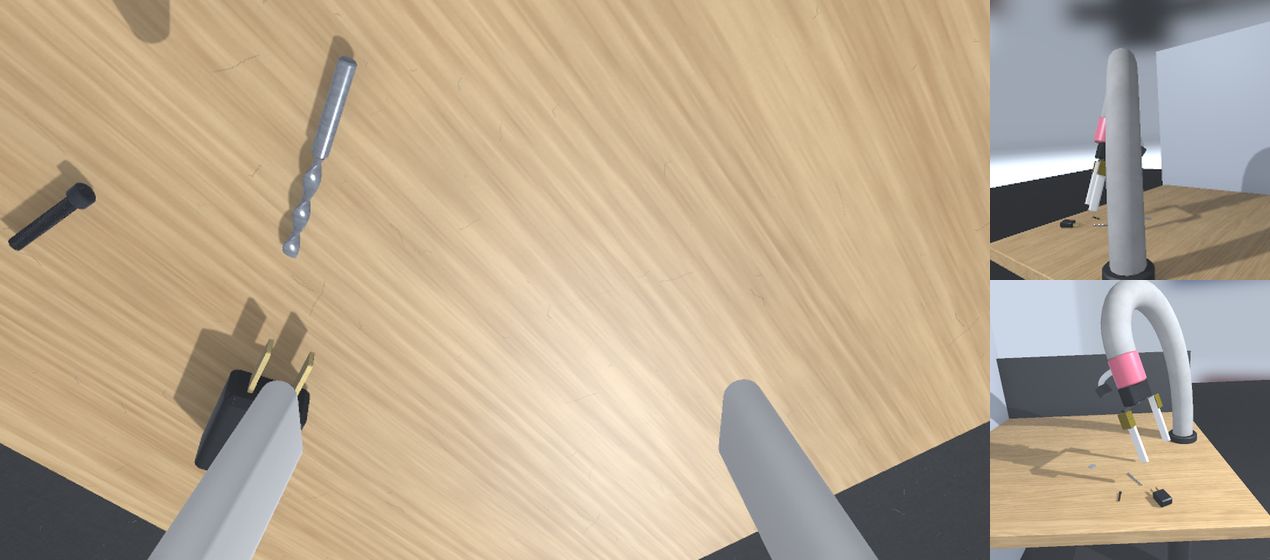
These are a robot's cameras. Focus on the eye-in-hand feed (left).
### In gripper terms, how much left/right and up/down until the tool tip points at the bolt (inches)?
That's 4.6in to the left and 1.5in up.

### how far forward must the claw go to be level with the drill bit
Answer in inches.
Close to 1.6in.

### Do I correct left or right to get aligned with the drill bit?
Going by the photo, left.

### Say the depth of the bolt. Answer in inches.
It's 7.8in away.

